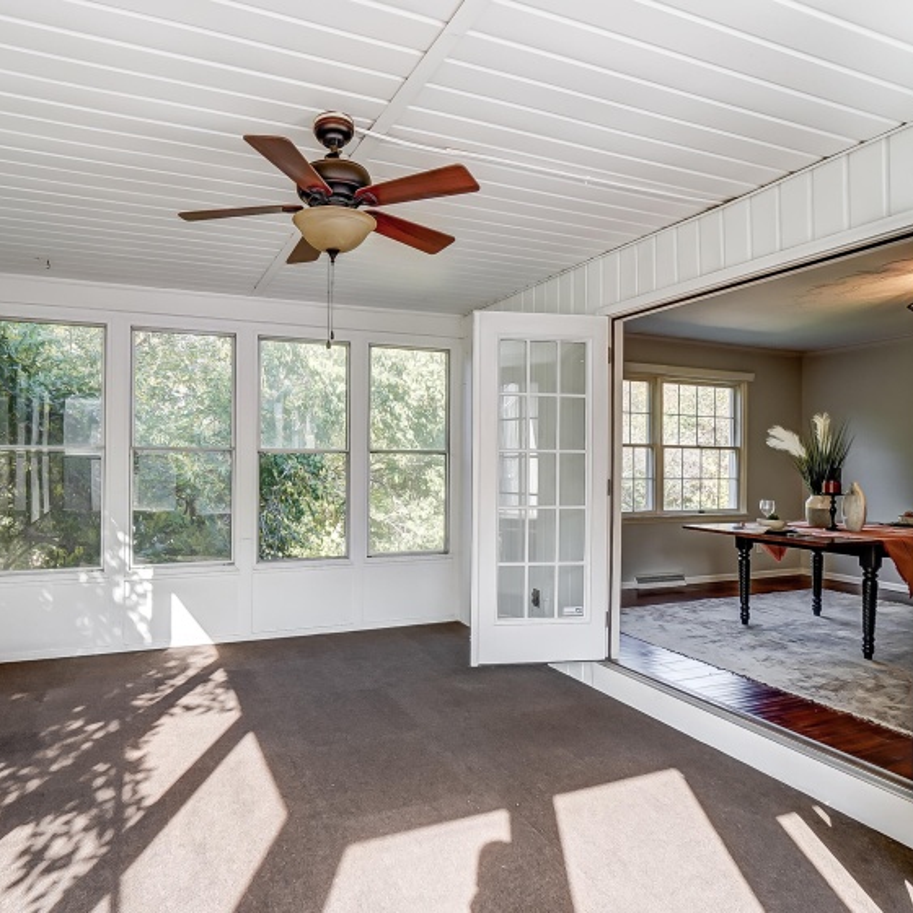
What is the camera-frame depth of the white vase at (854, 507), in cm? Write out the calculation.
Edge pixels: (854, 482), (854, 531)
Real span across the line of sight ≈ 35.5 cm
Span in the image = 531 − 482 = 49 px
Focal length ≈ 650 px
Distance = focal length × real span / span in the image = 650 × 35.5 / 49 = 470.9 cm
